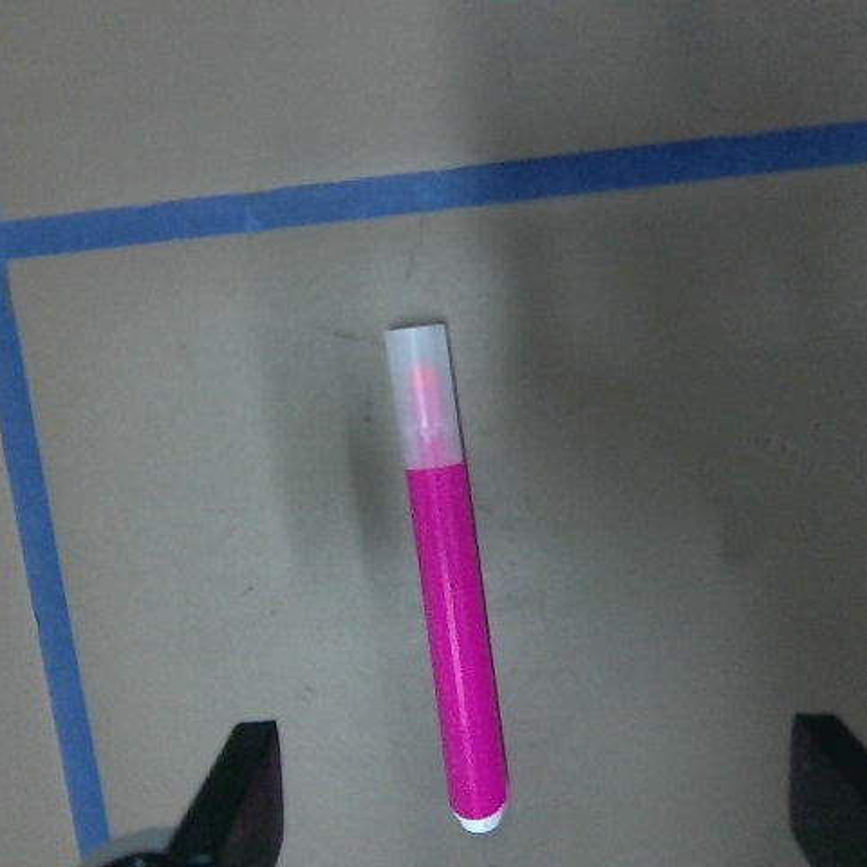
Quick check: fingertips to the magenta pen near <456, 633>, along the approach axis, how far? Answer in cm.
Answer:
4.7 cm from the fingertips.
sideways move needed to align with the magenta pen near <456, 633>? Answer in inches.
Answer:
0.6 in left.
